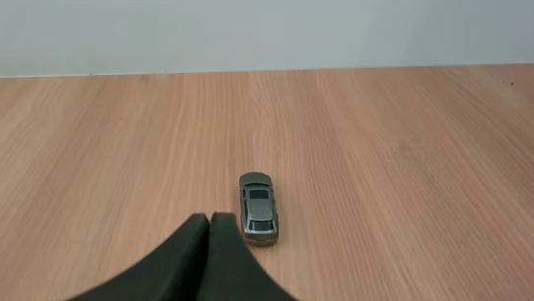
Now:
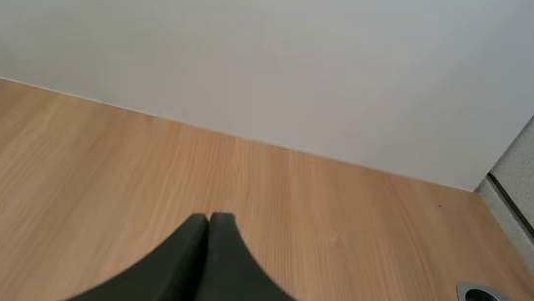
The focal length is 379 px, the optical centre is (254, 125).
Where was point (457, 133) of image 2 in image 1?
out of view
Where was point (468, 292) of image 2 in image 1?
out of view
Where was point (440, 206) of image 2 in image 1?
[512, 84]
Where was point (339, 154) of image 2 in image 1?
[374, 59]
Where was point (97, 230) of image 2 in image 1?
[102, 197]
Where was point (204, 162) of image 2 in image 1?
[217, 102]
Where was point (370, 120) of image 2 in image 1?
[399, 4]
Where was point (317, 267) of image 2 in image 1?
[385, 177]
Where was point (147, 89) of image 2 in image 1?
[132, 42]
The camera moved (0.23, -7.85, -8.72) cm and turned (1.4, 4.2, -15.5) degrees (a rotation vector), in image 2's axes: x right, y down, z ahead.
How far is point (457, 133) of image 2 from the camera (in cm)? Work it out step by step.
Match in image 1: out of view, so can't triangulate
Estimated depth ≈ 55.9 cm
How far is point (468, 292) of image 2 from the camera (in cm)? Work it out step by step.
Match in image 1: out of view, so can't triangulate
Estimated depth ≈ 43.9 cm
